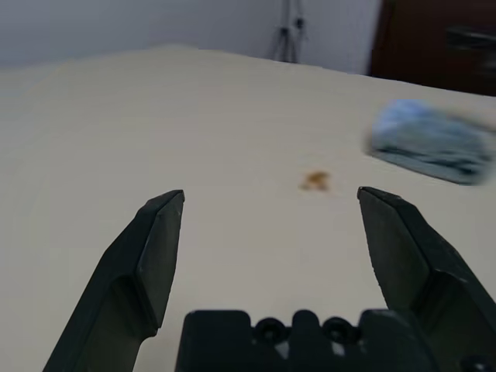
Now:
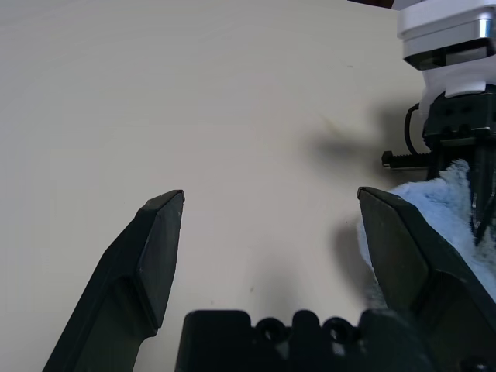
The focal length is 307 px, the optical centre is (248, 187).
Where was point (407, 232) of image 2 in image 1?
on the gripper
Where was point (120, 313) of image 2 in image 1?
on the gripper
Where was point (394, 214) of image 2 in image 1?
on the gripper
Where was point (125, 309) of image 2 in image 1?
on the gripper
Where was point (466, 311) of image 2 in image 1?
on the gripper
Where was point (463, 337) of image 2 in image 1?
on the gripper
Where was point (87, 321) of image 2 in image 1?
on the gripper
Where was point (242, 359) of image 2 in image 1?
on the gripper
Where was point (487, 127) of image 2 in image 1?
out of view
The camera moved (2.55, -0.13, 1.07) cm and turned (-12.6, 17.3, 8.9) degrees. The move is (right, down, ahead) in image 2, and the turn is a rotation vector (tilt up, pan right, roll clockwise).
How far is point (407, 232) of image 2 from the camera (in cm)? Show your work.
Match in image 1: it moves with the camera, so can't triangulate
Estimated depth ≈ 8.9 cm
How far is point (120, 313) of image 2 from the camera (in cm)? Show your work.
Match in image 1: it moves with the camera, so can't triangulate
Estimated depth ≈ 7.8 cm
